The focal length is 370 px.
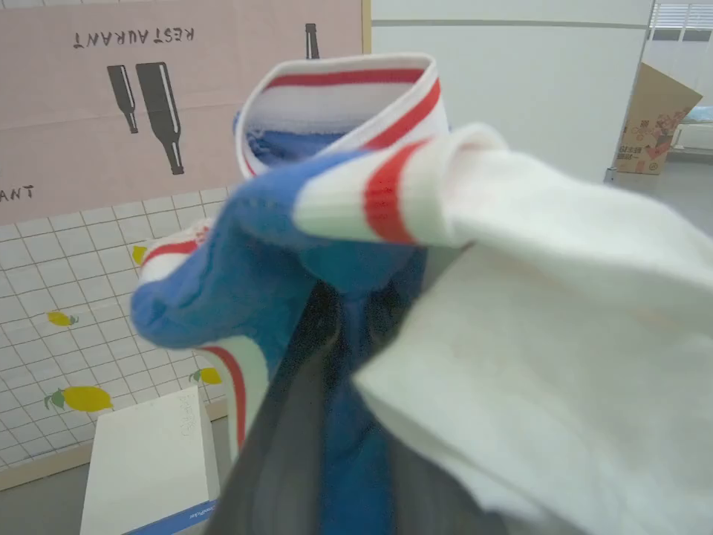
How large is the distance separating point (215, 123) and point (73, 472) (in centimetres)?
87.7

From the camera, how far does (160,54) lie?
1.757ft

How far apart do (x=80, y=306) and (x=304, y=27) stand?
26.14 inches

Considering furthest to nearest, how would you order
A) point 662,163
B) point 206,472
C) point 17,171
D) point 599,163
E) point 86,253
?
1. point 662,163
2. point 599,163
3. point 206,472
4. point 86,253
5. point 17,171

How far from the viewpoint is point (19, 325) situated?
0.621 m

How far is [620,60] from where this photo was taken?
125.8 centimetres

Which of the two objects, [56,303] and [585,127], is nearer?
[56,303]

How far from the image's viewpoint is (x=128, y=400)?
0.802m

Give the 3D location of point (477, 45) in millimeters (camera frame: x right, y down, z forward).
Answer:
(336, -615, 979)

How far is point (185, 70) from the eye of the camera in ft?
1.840

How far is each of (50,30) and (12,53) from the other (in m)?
0.062

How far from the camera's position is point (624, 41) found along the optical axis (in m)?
1.227

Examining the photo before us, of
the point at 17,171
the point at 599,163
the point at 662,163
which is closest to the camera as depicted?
the point at 17,171

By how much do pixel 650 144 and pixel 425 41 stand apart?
7.932 feet

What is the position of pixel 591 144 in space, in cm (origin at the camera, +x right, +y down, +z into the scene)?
(91.1, -47.8, 140.0)

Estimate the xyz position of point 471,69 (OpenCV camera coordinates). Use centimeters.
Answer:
(32.7, -56.1, 100.6)

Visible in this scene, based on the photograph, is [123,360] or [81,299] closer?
[81,299]

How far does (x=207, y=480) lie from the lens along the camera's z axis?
67.5cm

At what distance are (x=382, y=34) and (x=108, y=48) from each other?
1.977 feet

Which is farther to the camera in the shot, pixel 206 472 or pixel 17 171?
pixel 206 472

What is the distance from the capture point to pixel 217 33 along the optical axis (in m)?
0.559

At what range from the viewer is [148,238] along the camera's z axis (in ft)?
2.154

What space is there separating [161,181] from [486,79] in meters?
0.929
